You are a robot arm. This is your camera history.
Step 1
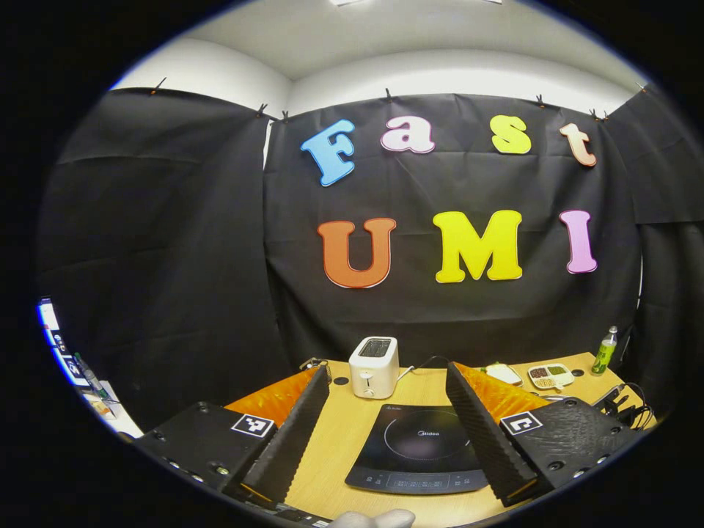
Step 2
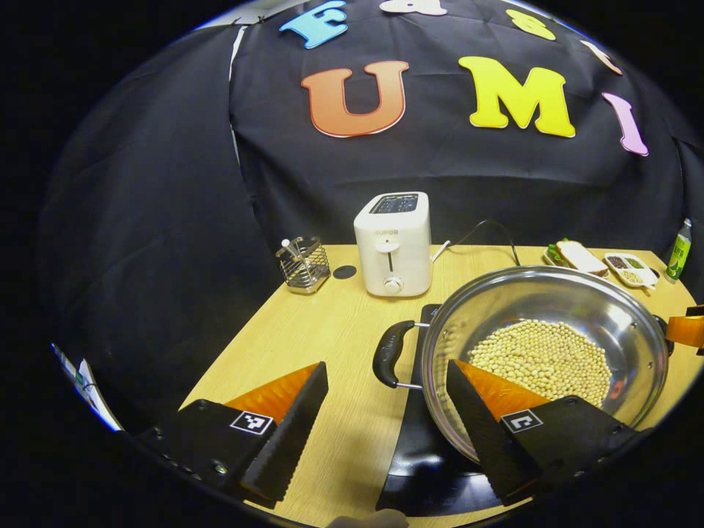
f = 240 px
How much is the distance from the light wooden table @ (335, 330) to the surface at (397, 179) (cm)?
approx. 47.3 centimeters
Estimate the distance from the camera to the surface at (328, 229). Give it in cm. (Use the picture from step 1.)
approx. 97.6 centimeters
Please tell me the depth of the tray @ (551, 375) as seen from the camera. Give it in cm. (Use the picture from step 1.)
approx. 47.6 centimeters
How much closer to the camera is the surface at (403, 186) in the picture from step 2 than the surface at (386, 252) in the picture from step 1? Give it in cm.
31.6 centimeters
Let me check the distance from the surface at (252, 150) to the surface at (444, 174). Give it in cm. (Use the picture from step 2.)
approx. 60.5 centimeters
